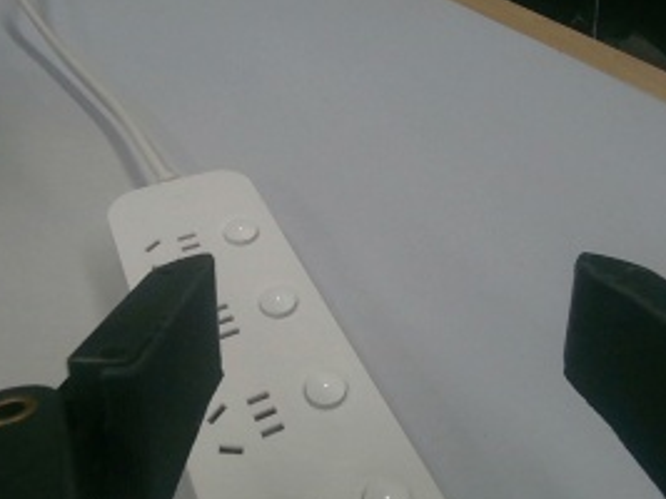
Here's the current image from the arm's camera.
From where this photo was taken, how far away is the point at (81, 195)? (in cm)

29.0 cm

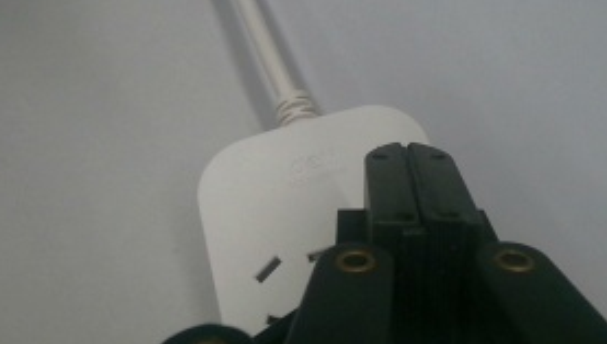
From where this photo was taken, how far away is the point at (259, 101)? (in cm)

18.3 cm

